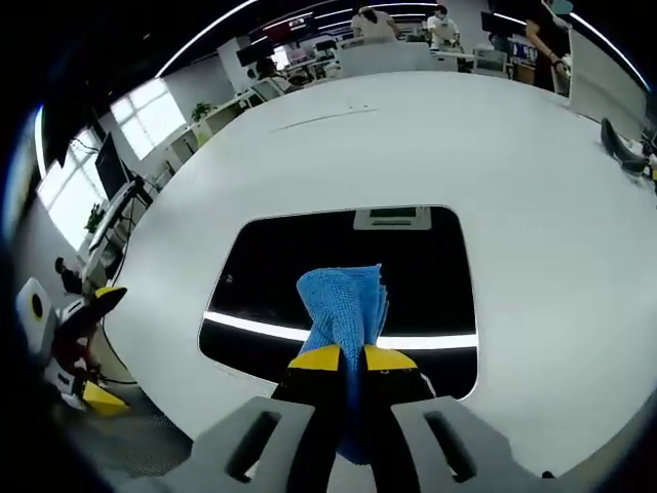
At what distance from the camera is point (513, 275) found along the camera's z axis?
0.428 feet

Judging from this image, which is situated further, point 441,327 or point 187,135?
point 187,135

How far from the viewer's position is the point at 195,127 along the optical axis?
2.782 m

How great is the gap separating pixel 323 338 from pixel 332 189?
0.180 m

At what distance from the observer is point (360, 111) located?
1.321 feet

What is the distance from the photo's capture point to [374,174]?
24.5 cm

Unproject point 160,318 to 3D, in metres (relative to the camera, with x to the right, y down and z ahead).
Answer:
(-0.232, 0.090, 0.198)

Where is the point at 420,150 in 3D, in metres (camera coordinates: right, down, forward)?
(0.110, -0.135, 0.257)

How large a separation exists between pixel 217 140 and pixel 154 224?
0.463m

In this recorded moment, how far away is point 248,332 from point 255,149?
40.3 centimetres

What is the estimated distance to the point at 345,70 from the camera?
822 mm

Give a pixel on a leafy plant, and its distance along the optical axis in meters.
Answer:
[203, 110], 3.045 meters

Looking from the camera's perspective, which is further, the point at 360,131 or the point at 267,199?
the point at 360,131

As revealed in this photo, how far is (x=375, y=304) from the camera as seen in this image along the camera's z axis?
0.401 feet

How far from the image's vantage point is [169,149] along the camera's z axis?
3.082m

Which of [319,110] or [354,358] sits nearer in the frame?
[354,358]

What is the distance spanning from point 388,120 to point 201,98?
5.440 metres

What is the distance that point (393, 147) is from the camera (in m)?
0.276
